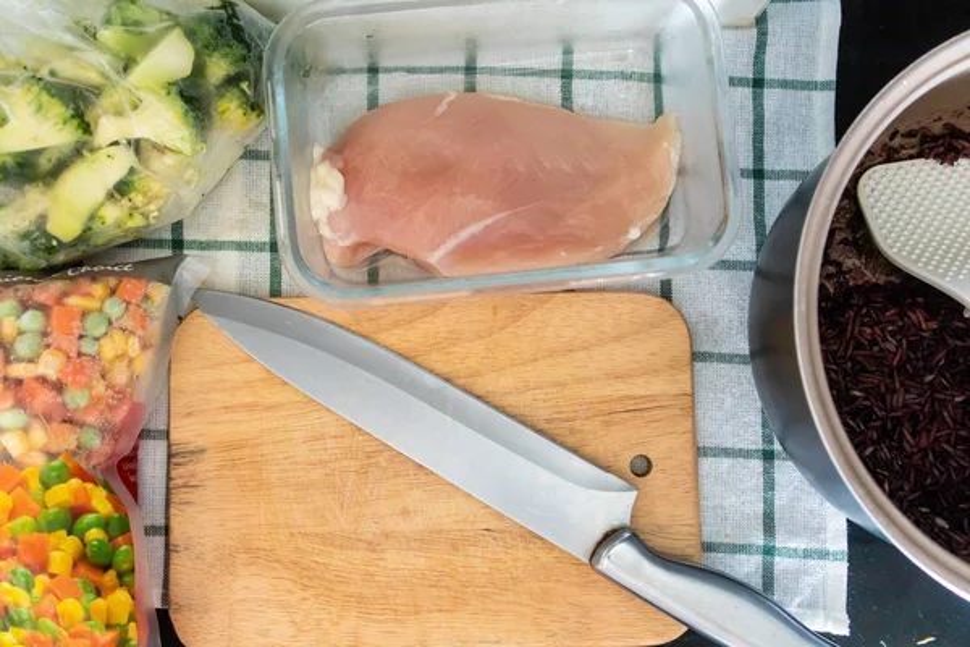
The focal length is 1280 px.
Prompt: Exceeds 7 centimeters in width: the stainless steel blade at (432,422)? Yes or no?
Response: no

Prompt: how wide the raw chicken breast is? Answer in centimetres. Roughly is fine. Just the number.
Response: 7

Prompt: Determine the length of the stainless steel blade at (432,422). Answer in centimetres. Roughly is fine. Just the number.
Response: 20

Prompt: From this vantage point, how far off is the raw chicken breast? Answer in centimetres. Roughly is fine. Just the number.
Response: 54

